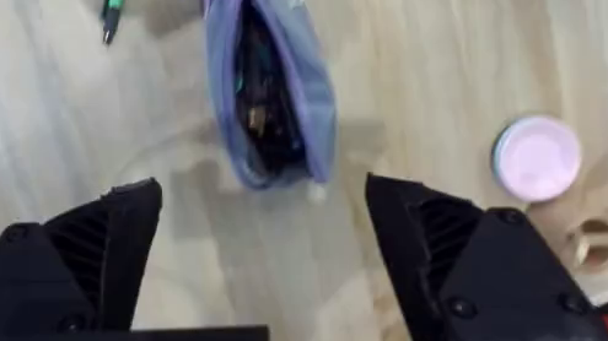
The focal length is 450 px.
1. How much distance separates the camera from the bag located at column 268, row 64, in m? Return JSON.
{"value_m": 0.379}
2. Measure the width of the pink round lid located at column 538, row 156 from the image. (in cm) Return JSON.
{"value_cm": 8.3}
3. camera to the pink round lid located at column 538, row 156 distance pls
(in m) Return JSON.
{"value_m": 0.431}
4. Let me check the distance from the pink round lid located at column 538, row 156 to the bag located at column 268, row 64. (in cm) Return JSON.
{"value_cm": 27.7}
